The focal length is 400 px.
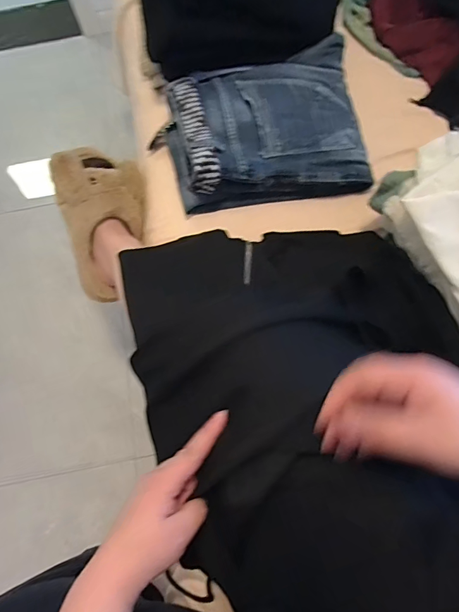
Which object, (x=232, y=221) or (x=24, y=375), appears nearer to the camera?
(x=232, y=221)

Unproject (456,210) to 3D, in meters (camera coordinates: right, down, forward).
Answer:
(0.255, -0.108, 0.455)

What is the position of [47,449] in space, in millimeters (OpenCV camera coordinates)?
(-460, 363, 1020)

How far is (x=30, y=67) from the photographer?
1.512 metres

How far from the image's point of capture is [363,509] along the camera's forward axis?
345mm

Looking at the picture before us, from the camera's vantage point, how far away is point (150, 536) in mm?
334

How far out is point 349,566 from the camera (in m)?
0.336

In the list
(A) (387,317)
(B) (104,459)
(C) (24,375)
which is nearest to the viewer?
(A) (387,317)

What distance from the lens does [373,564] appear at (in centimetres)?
33.1

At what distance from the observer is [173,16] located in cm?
65.4

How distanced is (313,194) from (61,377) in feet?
2.684

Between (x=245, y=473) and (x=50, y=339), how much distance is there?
0.934 meters

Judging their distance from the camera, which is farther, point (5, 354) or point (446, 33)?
point (5, 354)

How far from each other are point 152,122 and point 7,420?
0.839 m

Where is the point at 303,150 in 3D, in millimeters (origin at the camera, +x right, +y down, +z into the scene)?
(116, -245, 635)

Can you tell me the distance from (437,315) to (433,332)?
2.6 cm

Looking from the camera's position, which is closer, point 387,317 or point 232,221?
point 387,317

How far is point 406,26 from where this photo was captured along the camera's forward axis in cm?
73.2

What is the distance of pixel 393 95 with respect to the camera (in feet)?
2.474

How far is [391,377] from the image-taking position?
28.0 cm

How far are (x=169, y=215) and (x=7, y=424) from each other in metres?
0.763

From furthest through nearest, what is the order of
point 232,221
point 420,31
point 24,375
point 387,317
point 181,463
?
point 24,375, point 420,31, point 232,221, point 387,317, point 181,463

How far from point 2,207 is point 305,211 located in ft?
3.796
